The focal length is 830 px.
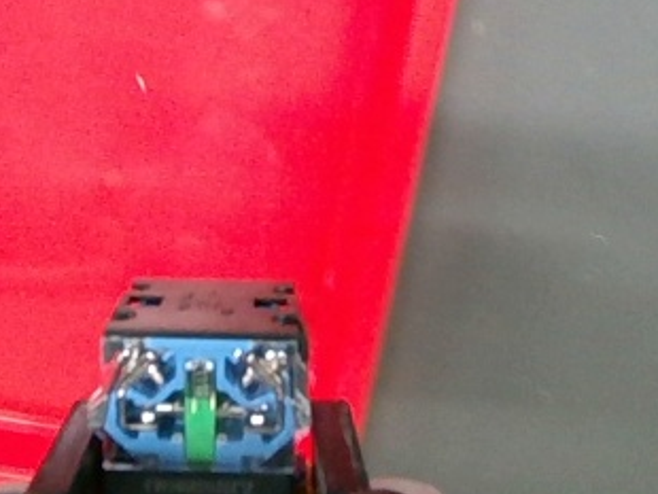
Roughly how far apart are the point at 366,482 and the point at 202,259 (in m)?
0.26

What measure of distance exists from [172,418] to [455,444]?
1.000 feet

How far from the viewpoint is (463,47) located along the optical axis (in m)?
0.35

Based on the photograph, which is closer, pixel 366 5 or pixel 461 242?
pixel 366 5

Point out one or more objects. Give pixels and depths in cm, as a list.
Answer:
- held button (206,422): 14.1 cm

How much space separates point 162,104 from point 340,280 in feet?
0.38

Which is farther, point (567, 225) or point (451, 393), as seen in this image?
point (451, 393)

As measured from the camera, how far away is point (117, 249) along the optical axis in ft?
1.24

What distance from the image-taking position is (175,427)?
0.474 feet

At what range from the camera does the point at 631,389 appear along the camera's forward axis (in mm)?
419

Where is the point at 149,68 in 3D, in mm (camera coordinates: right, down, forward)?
(-78, -77, 346)

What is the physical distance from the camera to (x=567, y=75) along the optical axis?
35.7 centimetres

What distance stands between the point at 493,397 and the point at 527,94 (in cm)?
15.1

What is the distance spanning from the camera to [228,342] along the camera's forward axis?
0.14 m

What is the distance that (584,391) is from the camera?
1.372 feet

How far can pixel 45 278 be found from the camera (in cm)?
38.3

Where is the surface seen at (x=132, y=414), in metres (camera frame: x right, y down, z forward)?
(-0.034, 0.029, 0.145)

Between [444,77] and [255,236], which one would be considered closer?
[444,77]
